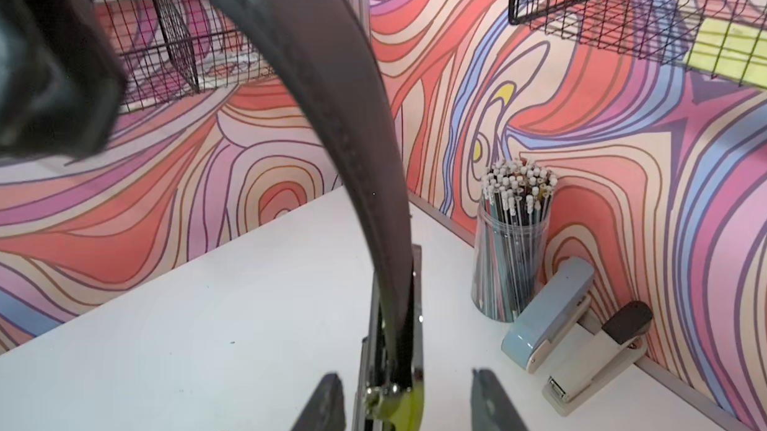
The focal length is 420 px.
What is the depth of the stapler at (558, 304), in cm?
51.6
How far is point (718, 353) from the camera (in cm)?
45.7
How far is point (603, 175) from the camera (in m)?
0.50
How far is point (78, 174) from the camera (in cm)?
55.2
